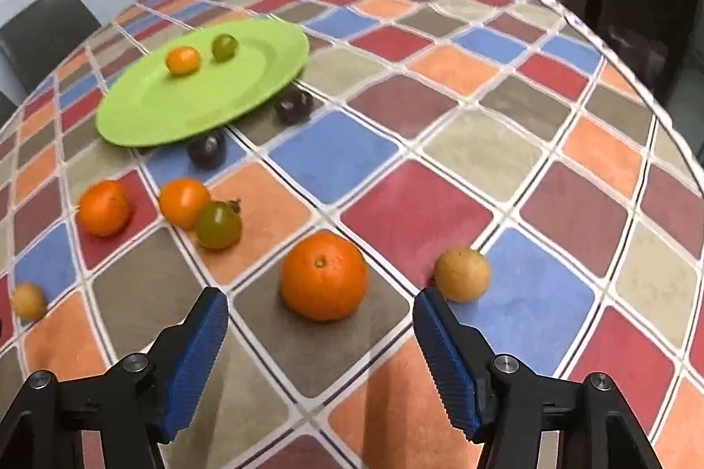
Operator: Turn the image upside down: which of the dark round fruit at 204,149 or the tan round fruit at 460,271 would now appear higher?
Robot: The tan round fruit.
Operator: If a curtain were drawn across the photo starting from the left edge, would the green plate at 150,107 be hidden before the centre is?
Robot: Yes.
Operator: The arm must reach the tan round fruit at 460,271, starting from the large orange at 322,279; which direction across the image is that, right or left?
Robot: Right.
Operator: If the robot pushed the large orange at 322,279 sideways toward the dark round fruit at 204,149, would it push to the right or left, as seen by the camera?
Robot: Left.
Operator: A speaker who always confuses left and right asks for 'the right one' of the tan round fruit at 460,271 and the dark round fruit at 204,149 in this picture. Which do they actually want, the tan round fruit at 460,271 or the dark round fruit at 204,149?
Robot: The dark round fruit.
